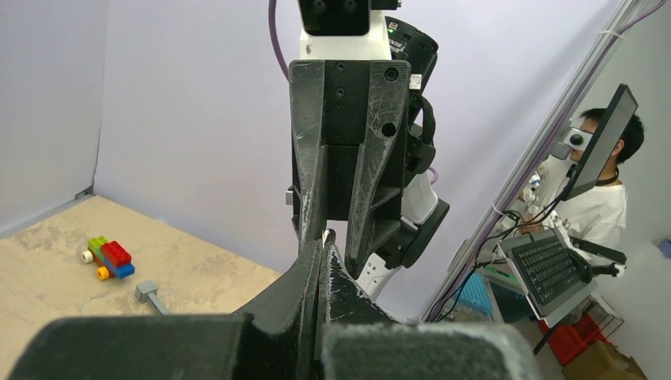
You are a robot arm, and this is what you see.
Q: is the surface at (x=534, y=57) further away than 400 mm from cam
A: yes
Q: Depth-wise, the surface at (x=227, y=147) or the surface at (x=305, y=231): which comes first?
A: the surface at (x=305, y=231)
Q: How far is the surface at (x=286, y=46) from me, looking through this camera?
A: ~772 mm
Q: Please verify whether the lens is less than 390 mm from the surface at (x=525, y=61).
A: no
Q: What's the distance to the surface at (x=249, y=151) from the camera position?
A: ~877 mm
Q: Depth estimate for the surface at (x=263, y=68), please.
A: ~791 mm
